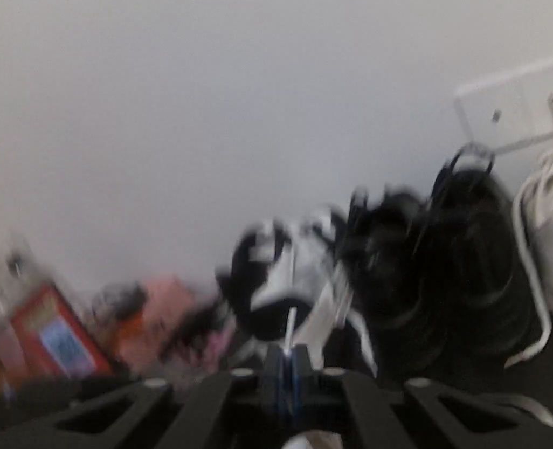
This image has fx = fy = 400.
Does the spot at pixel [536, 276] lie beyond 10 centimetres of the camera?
yes
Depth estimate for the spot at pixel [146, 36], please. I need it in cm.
It's roughly 49.8 centimetres from the lens.
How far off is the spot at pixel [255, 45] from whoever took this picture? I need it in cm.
Estimated at 47.7 centimetres.
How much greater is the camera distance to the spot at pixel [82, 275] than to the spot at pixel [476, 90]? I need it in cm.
The spot at pixel [82, 275] sits 38.3 centimetres further back.
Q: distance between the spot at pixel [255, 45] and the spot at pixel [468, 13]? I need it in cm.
Just about 26.7 centimetres.
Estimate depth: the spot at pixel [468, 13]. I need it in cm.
Estimated at 38.0 centimetres.
